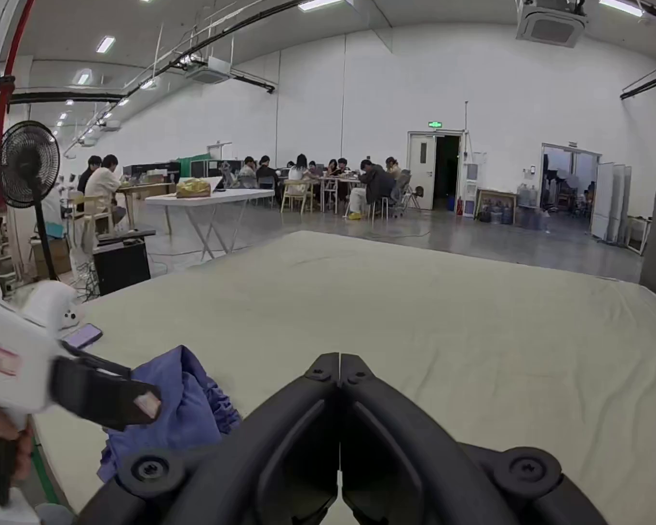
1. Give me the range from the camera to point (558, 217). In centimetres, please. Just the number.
559.4
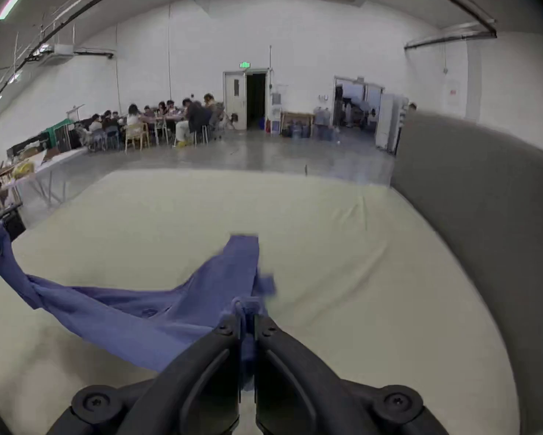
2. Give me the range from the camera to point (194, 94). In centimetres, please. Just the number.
608.7
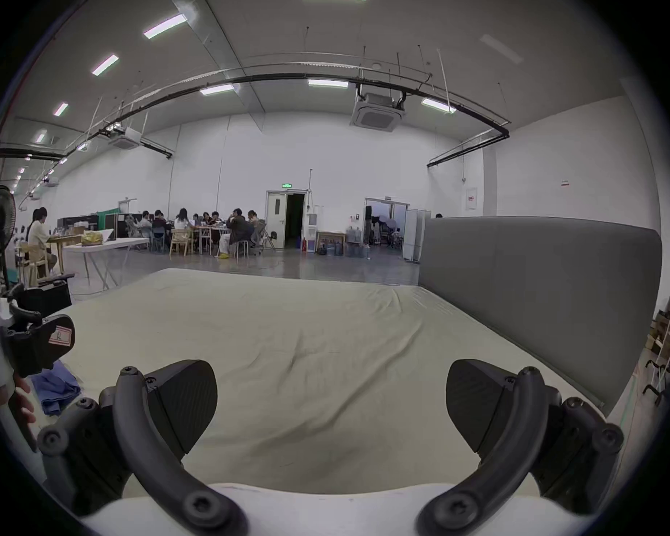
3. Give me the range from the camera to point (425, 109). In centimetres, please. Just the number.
524.8
